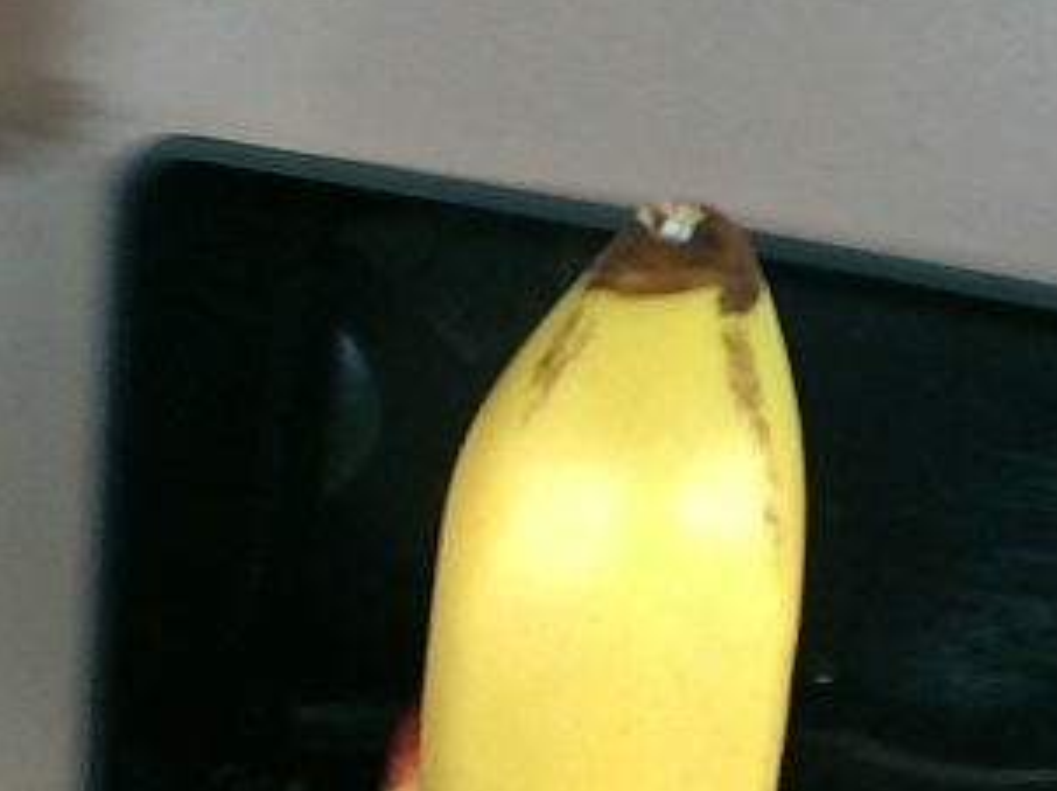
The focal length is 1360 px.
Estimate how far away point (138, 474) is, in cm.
25.7
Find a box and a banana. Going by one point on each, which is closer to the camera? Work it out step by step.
Box: at (211, 624), depth: about 32.0 cm
Banana: at (614, 698), depth: about 12.7 cm
Comparison: 12.7 < 32.0
Answer: banana
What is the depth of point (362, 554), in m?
0.356
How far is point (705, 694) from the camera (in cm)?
12.9
